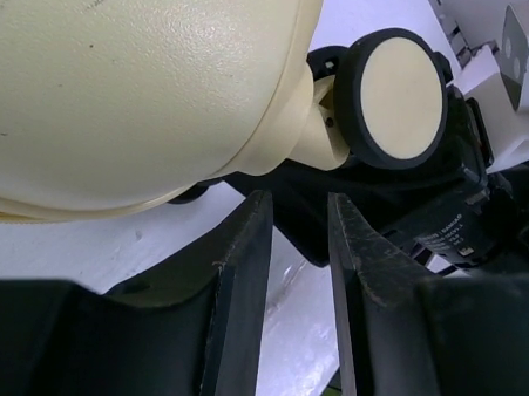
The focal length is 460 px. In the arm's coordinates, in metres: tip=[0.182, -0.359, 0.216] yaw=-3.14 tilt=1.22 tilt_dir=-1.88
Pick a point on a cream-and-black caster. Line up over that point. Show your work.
Cream-and-black caster: at (391, 97)
Spot straight below the gripper: (112, 227)
Offset right in the image ≈ 0.040 m
Offset up in the image ≈ 0.043 m
Image right, in the arm's axes = (cos(yaw), sin(yaw)) = (cos(-3.14), sin(-3.14)) = (-1.000, -0.002)
Image up, in the arm's axes = (-sin(yaw), cos(yaw)) = (0.002, -1.000)
Move = offset right · image right + offset up · image up = 0.040 · (-1.000, -0.002) + 0.043 · (0.002, -1.000) = (-0.040, -0.043) m
Target = tip + move = (0.182, -0.359) + (-0.040, -0.043) = (0.142, -0.402) m
Length of the move = √((-0.040)² + (-0.043)²) = 0.059 m
Already lined up (within 0.02 m)? 0.059 ≥ 0.02, so no
